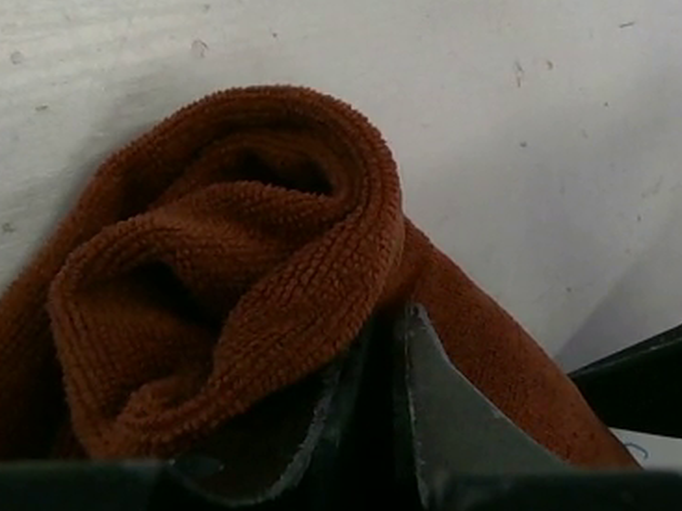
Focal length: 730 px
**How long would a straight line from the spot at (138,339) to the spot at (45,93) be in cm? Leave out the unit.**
4.6

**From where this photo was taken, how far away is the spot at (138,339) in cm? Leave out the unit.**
11.5

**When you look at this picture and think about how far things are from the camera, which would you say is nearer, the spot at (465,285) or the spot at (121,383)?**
spot at (121,383)

